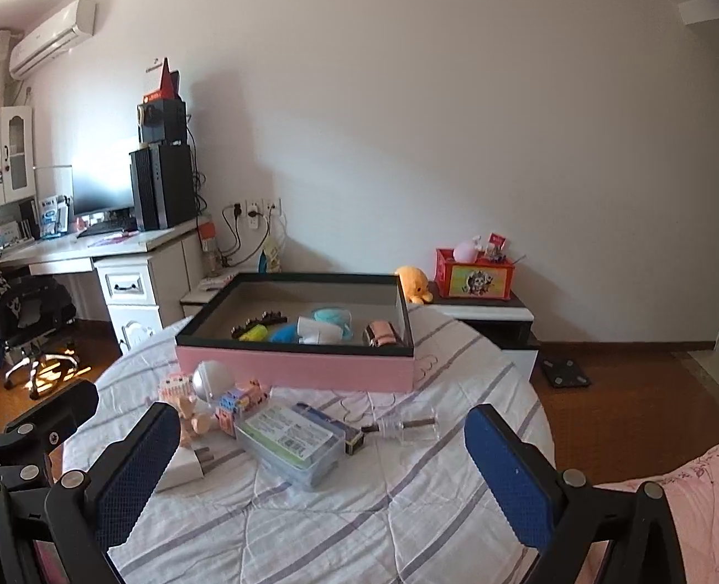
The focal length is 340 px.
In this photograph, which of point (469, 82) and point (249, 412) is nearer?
point (249, 412)

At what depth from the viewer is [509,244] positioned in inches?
60.84

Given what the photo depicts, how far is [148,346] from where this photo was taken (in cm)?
42.8

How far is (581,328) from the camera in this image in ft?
5.517

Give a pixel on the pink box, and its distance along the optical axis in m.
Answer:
(296,369), 0.362 m

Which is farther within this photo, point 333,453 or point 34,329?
point 34,329

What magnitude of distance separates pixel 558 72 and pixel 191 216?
1.956 m

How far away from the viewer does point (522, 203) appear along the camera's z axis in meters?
1.475

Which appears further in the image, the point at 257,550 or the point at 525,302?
the point at 525,302

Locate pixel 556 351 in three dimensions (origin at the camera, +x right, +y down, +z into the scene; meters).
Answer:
(1.142, 0.320, 1.711)

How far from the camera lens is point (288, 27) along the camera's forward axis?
48.13 inches

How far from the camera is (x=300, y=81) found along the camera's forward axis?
132.1 centimetres

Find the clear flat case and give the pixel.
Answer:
(293, 438)

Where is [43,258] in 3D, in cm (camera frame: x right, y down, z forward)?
(-143.3, -18.4, 106.2)

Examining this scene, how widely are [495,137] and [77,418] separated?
5.499 feet

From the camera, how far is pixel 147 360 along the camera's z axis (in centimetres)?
39.4

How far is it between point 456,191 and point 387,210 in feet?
1.100

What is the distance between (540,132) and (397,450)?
5.385ft

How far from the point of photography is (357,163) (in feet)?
4.757
